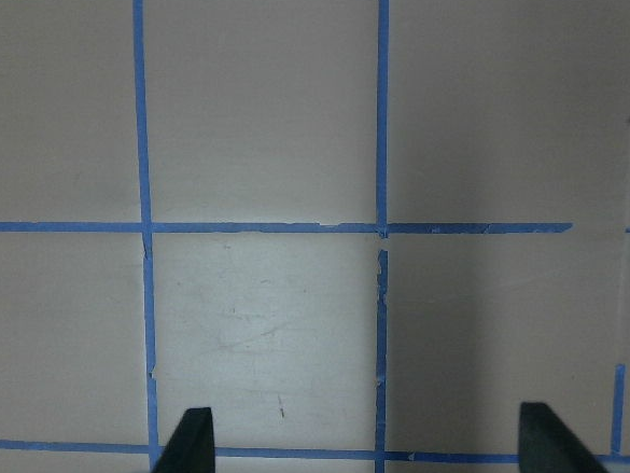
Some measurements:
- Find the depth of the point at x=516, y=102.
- Roughly 47.5 cm.
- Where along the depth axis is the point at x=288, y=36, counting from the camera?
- Roughly 48.2 cm.
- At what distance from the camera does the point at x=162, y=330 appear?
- Roughly 53.0 cm.
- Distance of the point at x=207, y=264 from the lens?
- Roughly 51.8 cm.
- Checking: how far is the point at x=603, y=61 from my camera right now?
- Roughly 46.4 cm.
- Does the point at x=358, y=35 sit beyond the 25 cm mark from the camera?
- Yes.
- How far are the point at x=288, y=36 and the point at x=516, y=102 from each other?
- Roughly 22.8 cm.
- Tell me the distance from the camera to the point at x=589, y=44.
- Roughly 46.3 cm.
